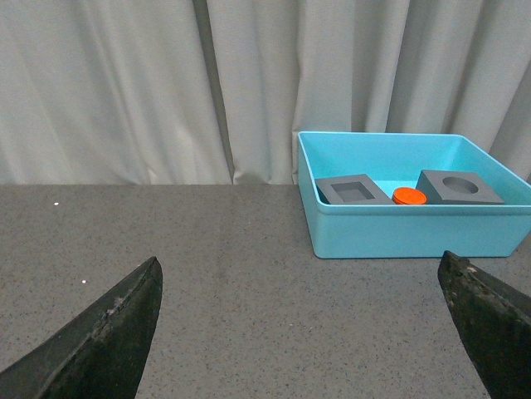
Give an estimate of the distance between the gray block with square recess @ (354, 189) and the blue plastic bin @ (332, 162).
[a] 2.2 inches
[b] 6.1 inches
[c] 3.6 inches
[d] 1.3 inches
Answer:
b
